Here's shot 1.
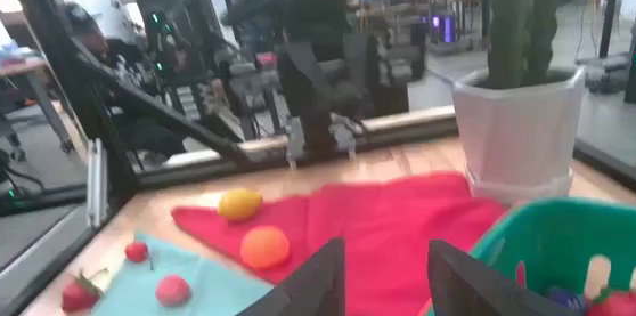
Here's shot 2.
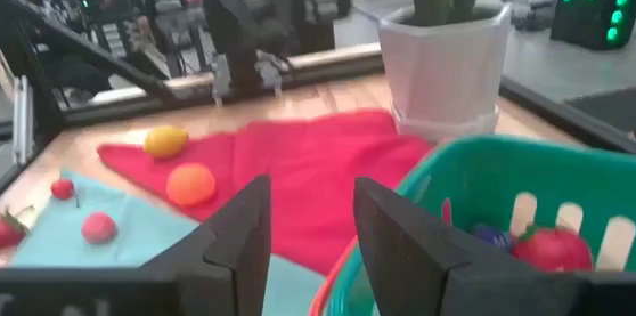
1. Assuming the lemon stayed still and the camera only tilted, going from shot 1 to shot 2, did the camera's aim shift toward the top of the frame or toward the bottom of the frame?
toward the bottom of the frame
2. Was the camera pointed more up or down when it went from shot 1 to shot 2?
down
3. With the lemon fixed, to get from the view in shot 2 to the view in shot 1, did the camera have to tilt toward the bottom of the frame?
no
